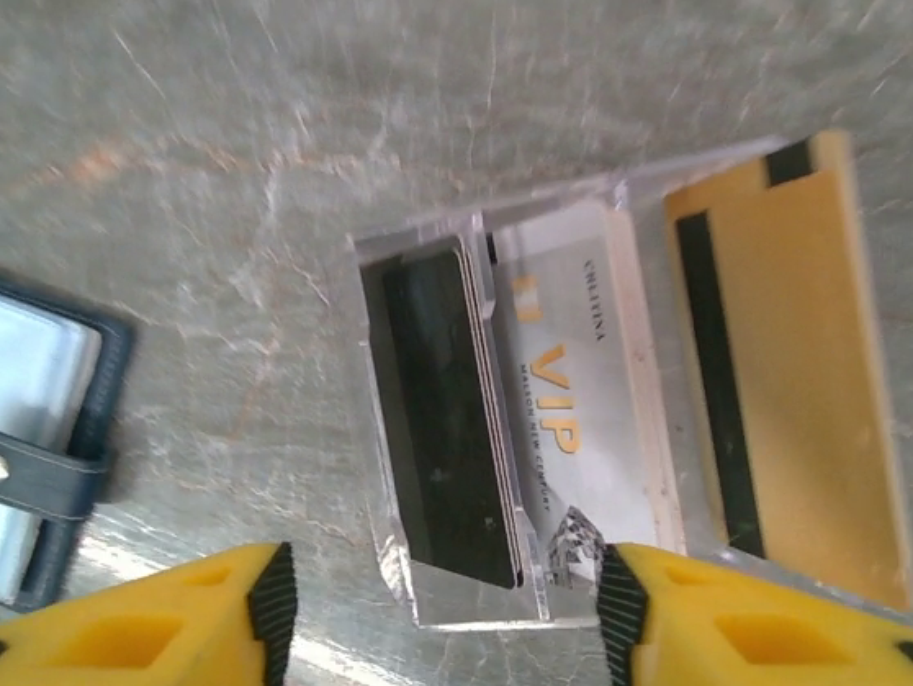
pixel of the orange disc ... Orange disc not found
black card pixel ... (442, 428)
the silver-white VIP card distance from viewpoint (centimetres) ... 15.1
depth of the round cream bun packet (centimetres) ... Not visible
